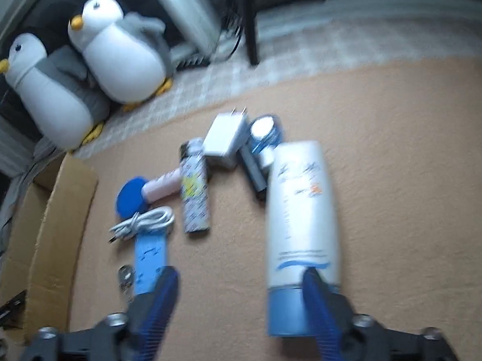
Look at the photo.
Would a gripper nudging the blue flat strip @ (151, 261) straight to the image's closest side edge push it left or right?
left

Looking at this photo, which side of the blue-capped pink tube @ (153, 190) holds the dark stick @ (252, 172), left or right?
right

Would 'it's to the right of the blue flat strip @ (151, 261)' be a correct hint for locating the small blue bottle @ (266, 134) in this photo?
yes

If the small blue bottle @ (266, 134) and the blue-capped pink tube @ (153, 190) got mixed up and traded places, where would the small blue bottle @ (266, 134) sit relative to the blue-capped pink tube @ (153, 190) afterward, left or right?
left

